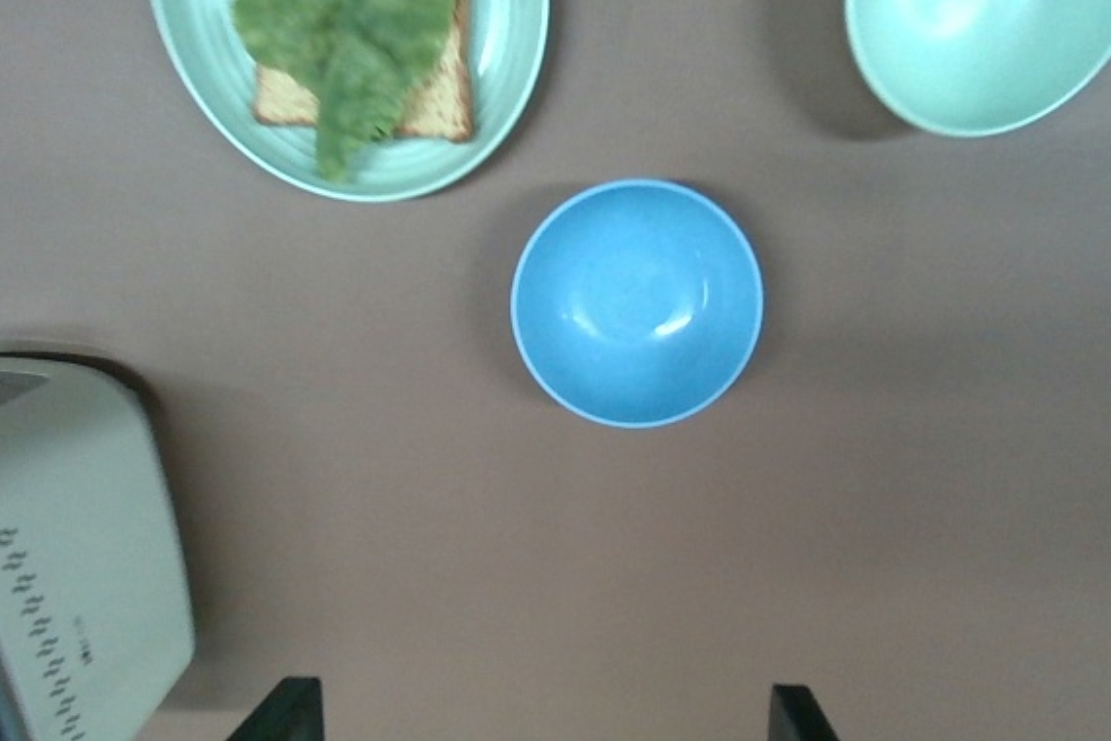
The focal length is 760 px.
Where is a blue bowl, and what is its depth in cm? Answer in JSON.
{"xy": [638, 282], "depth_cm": 44.0}
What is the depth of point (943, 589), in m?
0.54
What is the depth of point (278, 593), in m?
0.55
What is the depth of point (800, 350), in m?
0.47
